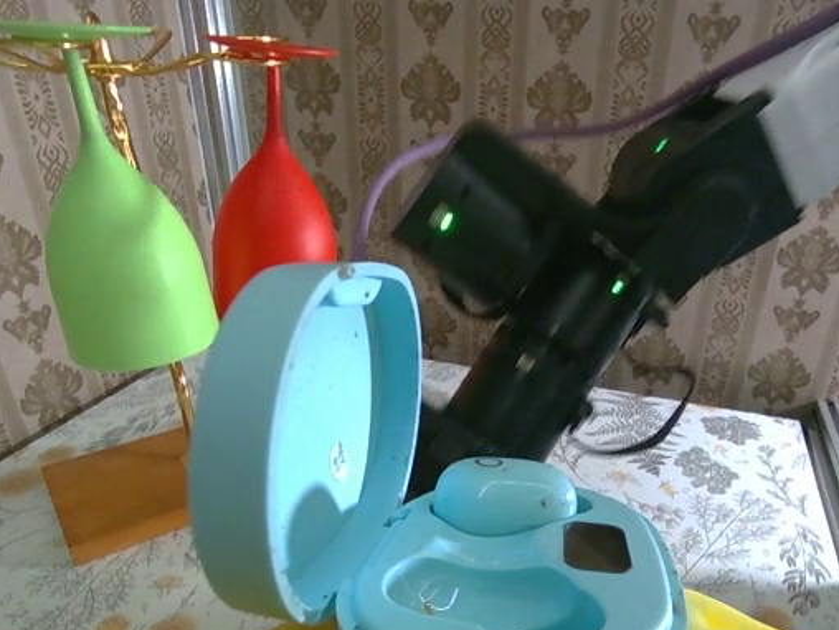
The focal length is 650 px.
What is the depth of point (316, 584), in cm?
7.3
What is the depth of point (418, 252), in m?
0.285
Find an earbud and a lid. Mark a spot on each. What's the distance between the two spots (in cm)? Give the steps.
Earbud: pixel (488, 496), depth ~ 8.7 cm
Lid: pixel (308, 404), depth ~ 7.9 cm
Gap across the image ~ 2.5 cm
Depth gap = 8.7 - 7.9 = 0.8 cm
Distance = sqrt(gap across the image**2 + depth gap**2) = sqrt(2.5**2 + 0.8**2) = 2.6 cm
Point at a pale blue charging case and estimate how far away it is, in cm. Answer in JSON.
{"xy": [509, 607], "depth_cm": 7.2}
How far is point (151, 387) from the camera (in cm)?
68.4
